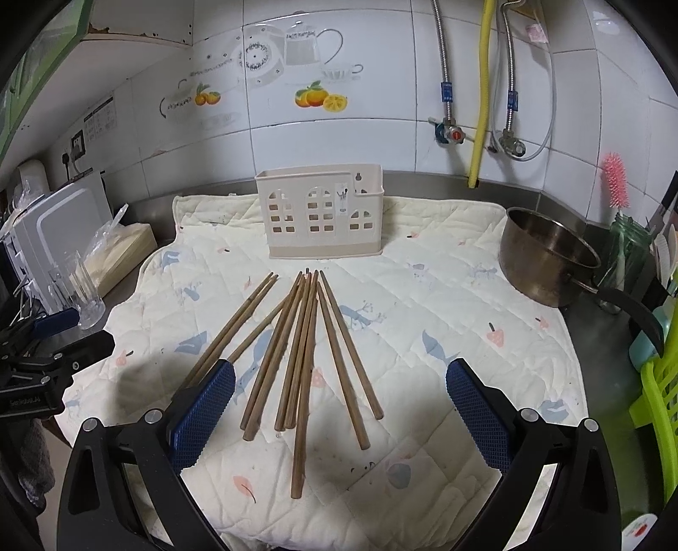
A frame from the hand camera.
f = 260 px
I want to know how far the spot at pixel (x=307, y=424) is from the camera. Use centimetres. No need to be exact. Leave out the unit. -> 21
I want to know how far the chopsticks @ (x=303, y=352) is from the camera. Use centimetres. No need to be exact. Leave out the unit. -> 27
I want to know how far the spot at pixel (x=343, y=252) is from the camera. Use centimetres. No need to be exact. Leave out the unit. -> 43
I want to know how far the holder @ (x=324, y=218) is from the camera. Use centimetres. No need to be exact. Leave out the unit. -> 39
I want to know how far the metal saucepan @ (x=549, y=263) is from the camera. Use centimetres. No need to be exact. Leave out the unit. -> 27
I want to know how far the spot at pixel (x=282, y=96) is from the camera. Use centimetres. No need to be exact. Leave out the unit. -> 40
